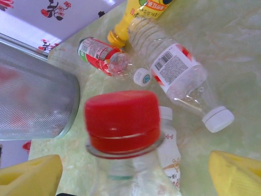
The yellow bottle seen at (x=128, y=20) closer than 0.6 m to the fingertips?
yes
